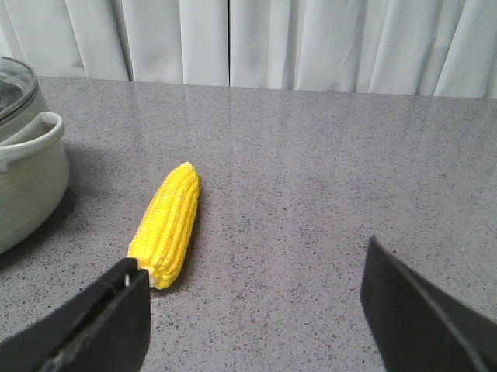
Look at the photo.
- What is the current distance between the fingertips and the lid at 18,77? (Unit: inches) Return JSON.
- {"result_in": 16.5}
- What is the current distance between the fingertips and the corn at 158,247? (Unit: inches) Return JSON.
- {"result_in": 9.1}
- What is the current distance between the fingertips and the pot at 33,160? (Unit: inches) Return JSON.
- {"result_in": 12.3}
